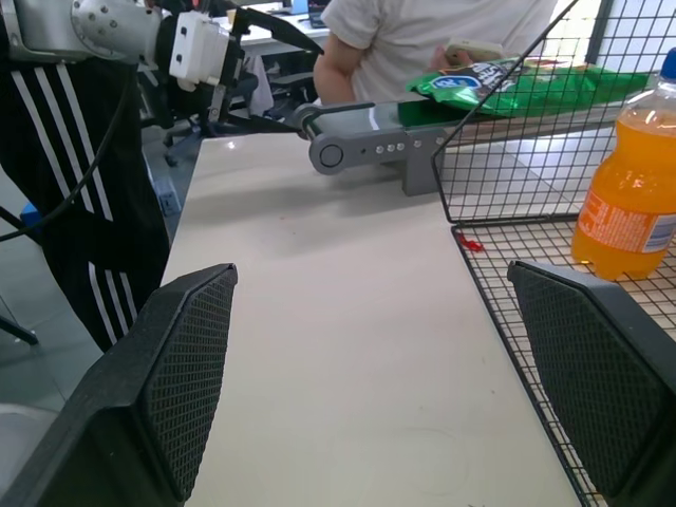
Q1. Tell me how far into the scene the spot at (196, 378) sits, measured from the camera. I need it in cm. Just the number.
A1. 7.3

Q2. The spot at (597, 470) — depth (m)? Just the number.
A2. 0.069

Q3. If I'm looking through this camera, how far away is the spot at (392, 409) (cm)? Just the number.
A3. 24.1

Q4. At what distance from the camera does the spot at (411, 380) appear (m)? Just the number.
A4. 0.256

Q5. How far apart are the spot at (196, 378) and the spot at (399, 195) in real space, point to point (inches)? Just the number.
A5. 15.5

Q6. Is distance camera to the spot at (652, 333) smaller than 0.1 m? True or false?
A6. True

